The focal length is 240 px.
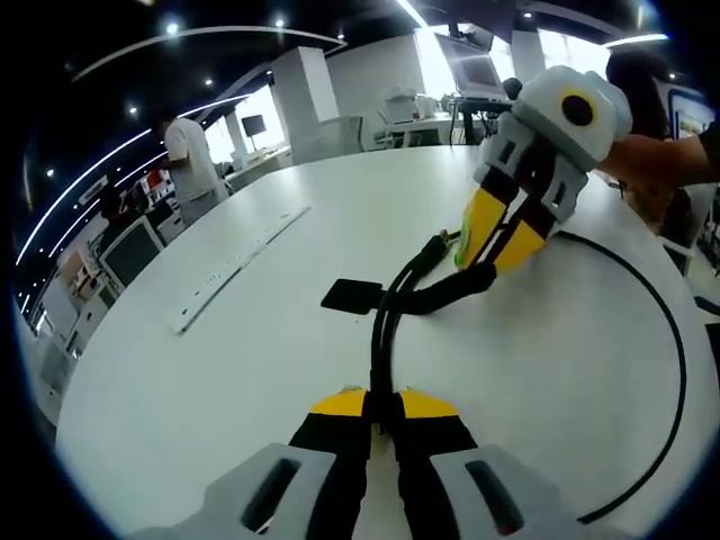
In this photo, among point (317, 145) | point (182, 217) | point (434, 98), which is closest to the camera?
point (182, 217)

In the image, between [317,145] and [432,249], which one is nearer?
[432,249]

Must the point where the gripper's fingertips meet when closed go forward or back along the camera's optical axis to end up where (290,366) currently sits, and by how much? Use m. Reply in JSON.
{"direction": "forward", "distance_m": 0.028}

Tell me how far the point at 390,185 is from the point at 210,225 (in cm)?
50.4

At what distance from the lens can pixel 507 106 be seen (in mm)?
444

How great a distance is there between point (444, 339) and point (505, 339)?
0.132 feet

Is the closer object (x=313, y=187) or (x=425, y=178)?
(x=425, y=178)

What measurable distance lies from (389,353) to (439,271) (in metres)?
0.085

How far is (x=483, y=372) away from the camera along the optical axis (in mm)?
121

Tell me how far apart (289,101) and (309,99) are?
16.91 inches

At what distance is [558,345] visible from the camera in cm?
11.6

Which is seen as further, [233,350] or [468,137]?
[468,137]

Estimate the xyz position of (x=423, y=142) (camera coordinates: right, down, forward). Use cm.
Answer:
(45.2, -139.0, 212.5)

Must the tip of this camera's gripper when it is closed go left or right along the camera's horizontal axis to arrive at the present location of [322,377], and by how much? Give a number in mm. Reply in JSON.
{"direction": "left", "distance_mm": 34}

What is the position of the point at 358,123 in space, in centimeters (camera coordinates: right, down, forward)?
(-20.4, -149.8, 194.4)

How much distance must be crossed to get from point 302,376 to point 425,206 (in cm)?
24.8

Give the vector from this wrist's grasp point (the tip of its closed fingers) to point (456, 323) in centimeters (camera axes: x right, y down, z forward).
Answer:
(5.4, -2.0, 2.8)

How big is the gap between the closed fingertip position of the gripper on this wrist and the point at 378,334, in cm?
3.3

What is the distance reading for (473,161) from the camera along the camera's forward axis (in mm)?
434

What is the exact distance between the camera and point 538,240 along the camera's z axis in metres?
0.116

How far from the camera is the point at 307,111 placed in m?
3.058

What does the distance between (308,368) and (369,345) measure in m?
0.045

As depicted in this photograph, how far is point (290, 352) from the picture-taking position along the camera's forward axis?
0.161 metres

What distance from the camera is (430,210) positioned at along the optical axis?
0.284 m

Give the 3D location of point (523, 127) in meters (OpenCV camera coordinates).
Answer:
(0.107, -0.112, 0.126)

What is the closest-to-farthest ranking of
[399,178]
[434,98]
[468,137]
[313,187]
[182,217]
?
[399,178] → [313,187] → [468,137] → [182,217] → [434,98]

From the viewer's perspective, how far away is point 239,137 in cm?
417.0
